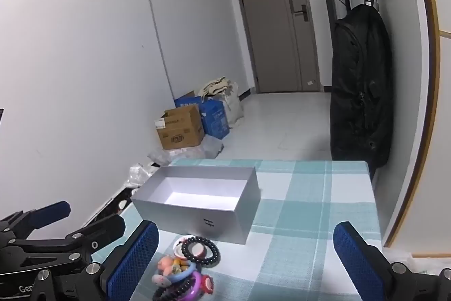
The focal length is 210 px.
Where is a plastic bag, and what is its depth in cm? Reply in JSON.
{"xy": [210, 147], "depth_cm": 132.4}
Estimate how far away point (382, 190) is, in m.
0.505
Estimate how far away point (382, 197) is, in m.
0.493
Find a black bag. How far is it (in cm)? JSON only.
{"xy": [361, 103], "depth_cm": 40.9}
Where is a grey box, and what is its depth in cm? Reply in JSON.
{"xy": [214, 202], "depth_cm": 34.8}
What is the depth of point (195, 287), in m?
0.189
